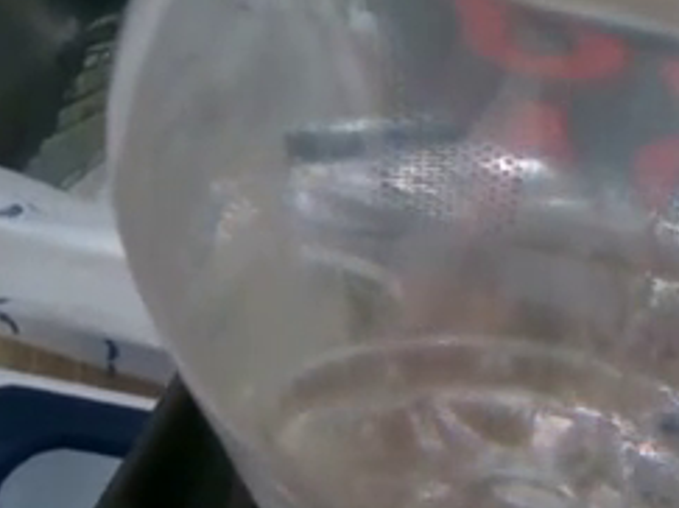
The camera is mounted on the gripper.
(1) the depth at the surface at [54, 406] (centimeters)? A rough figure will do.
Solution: 24 centimeters or so.
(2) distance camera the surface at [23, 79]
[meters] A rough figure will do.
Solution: Maybe 0.23 meters.
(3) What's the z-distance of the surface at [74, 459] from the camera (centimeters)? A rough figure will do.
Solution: Close to 24 centimeters.
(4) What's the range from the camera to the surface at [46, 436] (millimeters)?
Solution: Roughly 234 millimeters from the viewpoint.
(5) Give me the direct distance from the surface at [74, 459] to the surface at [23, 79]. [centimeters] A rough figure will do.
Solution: It comes to 9 centimeters.
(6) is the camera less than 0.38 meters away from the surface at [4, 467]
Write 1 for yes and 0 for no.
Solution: 1
